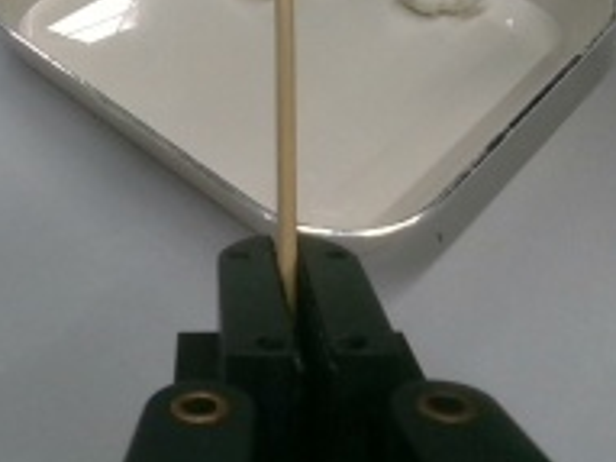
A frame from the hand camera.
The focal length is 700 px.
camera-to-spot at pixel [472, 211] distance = 7 inches
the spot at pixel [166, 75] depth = 8 inches
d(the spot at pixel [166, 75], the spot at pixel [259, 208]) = 3 inches
